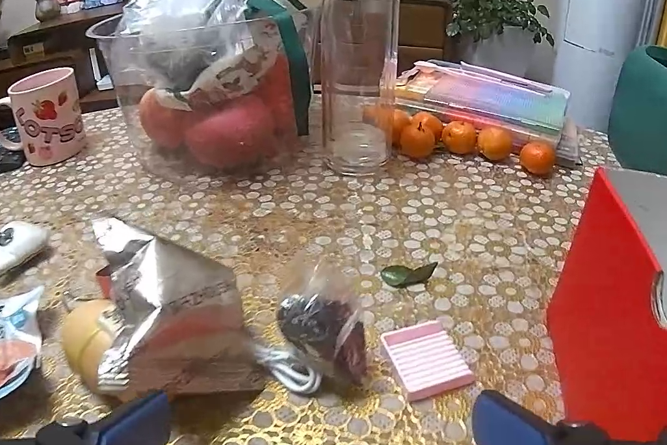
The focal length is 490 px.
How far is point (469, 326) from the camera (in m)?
0.28
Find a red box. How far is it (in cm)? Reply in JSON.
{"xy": [614, 330], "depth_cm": 18.9}
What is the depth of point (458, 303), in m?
0.30
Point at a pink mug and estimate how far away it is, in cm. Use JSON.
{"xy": [45, 116], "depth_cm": 43.8}
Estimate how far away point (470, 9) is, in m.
1.30
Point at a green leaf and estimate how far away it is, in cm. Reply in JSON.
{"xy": [407, 273], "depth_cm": 31.6}
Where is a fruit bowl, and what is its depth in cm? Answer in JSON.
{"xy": [219, 97], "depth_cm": 39.1}
